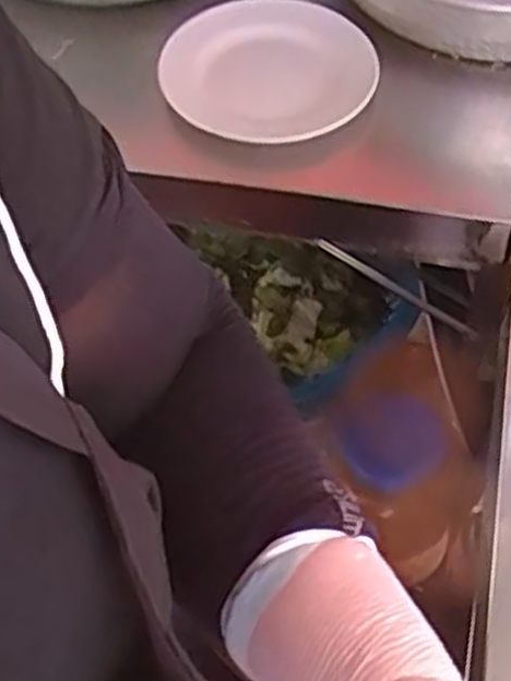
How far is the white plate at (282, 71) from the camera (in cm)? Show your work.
Edges: (157, 71), (380, 71)
Real size ≈ 17.5 cm
Size in pixels = 380 − 157 = 223 px
Focal length ≈ 870 px
Distance from the camera = focal length × real size / size in pixels = 870 × 17.5 / 223 = 68.3 cm
